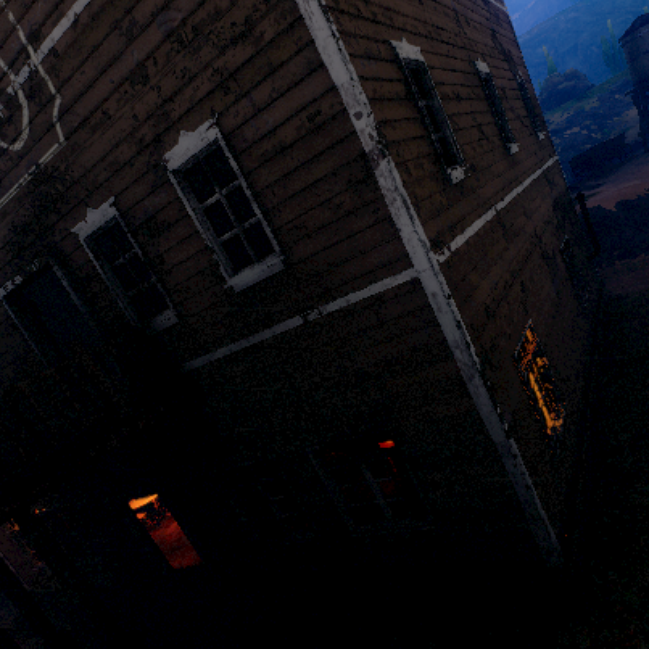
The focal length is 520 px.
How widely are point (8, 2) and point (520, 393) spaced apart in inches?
299

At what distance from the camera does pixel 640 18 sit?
28612mm

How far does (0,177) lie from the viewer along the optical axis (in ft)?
26.0

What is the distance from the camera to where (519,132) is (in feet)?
37.0

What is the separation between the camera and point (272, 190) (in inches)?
232

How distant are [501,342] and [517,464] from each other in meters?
1.59

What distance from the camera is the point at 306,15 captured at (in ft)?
16.5

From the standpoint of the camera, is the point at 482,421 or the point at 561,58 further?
the point at 561,58

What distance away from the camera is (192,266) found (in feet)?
22.4

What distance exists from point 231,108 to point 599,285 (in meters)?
13.3

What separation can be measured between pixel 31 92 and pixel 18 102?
11.3 inches

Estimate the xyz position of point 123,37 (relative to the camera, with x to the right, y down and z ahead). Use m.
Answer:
(-2.08, -2.99, 6.12)

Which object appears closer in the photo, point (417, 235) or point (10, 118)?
point (417, 235)

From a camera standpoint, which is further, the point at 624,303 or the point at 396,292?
the point at 624,303

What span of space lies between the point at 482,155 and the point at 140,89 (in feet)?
16.2

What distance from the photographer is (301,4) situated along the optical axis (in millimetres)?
5031

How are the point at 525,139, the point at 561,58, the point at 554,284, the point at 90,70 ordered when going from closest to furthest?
the point at 90,70 < the point at 554,284 < the point at 525,139 < the point at 561,58

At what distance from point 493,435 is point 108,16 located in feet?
20.1

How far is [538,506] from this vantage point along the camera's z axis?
223 inches

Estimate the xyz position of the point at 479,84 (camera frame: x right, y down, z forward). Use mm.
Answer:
(2793, -4131, 9362)

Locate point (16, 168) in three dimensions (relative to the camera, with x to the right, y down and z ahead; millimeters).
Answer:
(-4097, -2036, 7727)

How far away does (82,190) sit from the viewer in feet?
23.9

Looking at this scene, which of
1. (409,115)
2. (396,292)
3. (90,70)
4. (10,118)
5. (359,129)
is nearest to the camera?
(359,129)
